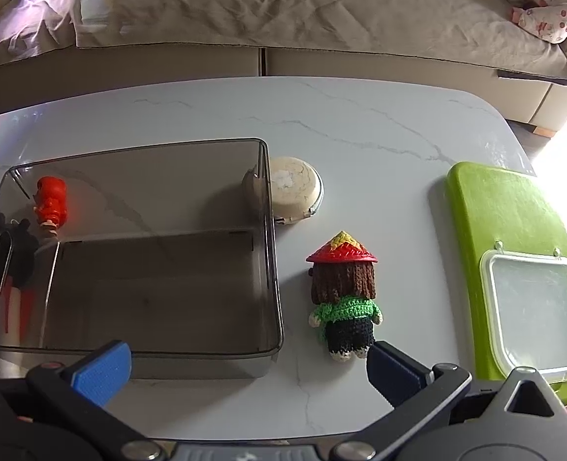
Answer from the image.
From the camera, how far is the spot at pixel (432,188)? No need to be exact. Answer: About 21 inches
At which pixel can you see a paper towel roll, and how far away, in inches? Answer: I don't see the paper towel roll anywhere in the frame.
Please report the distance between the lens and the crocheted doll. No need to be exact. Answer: About 15 inches
